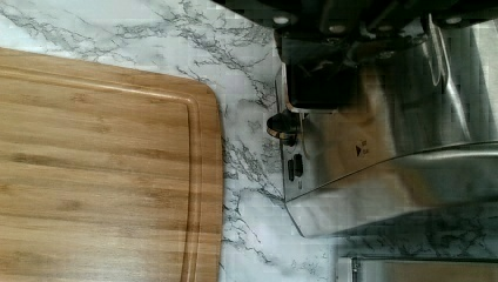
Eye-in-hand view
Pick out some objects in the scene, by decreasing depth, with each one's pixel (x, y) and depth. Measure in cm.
wooden cutting board: [107, 173], 26.8 cm
stainless steel toaster: [416, 131], 15.6 cm

